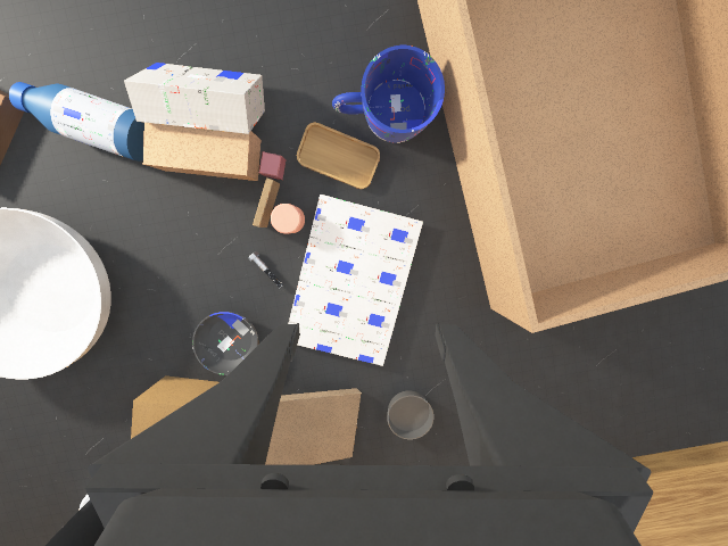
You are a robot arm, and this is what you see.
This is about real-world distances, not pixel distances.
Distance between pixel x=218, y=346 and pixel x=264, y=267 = 12 cm
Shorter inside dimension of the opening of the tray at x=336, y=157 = 5 cm
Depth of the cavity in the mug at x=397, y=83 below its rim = 7 cm
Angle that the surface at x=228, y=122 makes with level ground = 36 degrees
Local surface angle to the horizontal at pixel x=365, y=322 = 0 degrees
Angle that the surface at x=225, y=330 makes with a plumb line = 90 degrees
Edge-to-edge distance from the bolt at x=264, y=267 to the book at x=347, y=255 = 2 cm
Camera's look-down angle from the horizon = 83 degrees
